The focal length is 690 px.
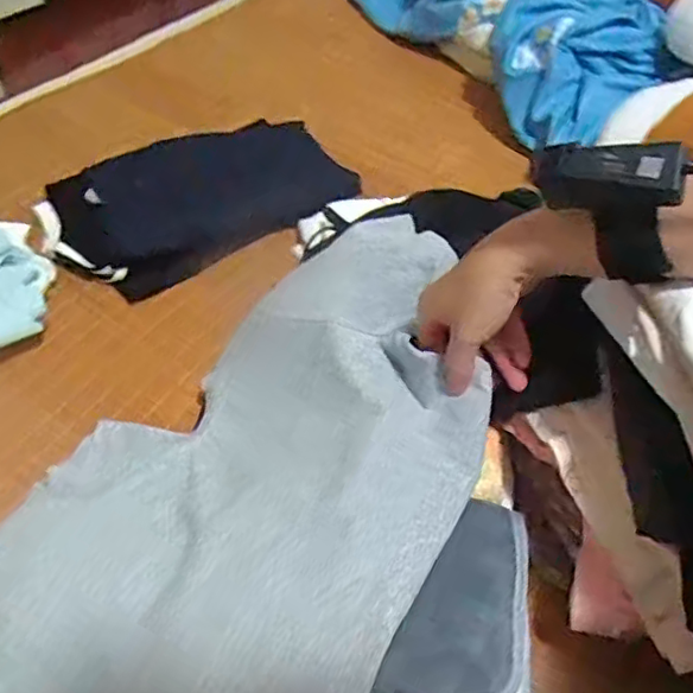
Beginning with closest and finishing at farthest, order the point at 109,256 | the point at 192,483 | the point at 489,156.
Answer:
the point at 192,483, the point at 109,256, the point at 489,156

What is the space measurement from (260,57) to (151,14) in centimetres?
125.0

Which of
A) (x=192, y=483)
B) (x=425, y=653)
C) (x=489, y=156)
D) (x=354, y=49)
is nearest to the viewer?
(x=425, y=653)

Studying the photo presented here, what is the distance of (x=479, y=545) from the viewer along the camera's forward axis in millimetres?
459

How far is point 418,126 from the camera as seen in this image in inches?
36.03

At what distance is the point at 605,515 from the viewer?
1.532 ft

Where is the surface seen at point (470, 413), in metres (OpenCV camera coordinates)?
(0.090, 0.049, 0.504)

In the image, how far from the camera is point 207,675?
405 mm

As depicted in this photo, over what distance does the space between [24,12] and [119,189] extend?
1507mm

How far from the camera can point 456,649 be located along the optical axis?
40.1 cm

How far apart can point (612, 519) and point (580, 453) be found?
0.050 m

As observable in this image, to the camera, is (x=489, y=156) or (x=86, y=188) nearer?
(x=86, y=188)

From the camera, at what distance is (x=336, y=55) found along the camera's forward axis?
1012 mm

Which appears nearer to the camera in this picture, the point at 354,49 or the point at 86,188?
the point at 86,188

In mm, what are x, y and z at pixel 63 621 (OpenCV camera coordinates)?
(-179, 174, 438)

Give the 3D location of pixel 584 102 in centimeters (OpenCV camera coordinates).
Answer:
(28.9, -29.6, 84.1)

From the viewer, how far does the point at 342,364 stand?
53.3 cm

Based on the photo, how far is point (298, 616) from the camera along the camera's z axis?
41.0 cm

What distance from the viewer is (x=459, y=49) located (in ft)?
3.361

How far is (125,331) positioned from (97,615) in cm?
34.0

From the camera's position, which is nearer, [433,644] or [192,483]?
[433,644]

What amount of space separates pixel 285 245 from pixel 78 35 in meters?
1.641

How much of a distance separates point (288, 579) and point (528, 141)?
0.692 meters
